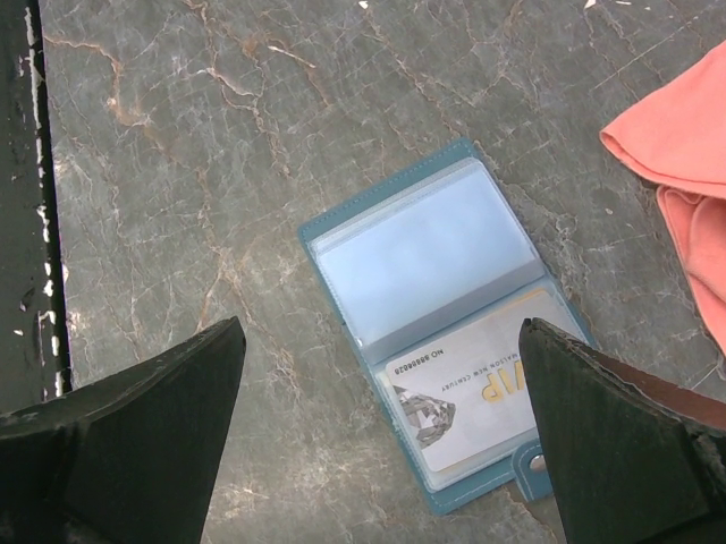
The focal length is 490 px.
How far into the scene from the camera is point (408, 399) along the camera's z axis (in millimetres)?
230

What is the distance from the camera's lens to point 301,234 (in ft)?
0.867

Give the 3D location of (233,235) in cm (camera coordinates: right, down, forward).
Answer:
(-7.2, -2.0, 27.5)

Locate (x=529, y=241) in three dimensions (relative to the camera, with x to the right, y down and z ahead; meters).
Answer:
(0.079, -0.014, 0.230)

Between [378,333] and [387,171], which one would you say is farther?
[387,171]

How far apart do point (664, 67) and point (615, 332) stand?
0.474 feet

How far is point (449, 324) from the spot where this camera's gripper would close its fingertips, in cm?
9.1

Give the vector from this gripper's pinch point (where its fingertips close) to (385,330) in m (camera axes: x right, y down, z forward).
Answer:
(0.005, 0.011, 0.084)

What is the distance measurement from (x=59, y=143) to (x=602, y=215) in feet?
1.046

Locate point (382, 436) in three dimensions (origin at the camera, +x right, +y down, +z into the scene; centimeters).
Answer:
(1.0, 8.0, 23.8)

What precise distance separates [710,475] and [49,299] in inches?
12.54

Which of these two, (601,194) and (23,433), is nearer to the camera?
(23,433)

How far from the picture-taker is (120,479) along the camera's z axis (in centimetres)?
8.3

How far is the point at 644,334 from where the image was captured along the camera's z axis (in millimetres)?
226

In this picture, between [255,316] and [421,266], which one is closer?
[421,266]

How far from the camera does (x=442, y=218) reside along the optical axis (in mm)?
238

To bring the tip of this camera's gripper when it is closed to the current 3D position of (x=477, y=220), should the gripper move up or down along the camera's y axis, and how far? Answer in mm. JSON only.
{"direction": "up", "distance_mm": 42}

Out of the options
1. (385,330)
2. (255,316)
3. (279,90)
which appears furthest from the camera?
(279,90)

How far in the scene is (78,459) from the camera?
71mm

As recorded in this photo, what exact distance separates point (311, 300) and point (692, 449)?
20.8cm

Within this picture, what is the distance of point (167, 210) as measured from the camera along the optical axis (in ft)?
0.937

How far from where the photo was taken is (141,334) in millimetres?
272

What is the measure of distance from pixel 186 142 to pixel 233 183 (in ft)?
0.136

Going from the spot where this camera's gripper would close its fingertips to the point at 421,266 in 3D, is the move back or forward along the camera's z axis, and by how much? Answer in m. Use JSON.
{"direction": "forward", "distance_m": 0.086}

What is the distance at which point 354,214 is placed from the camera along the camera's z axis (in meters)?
0.255

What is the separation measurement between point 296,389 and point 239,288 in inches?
2.46

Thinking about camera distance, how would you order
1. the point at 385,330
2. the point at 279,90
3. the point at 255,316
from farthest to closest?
the point at 279,90, the point at 255,316, the point at 385,330
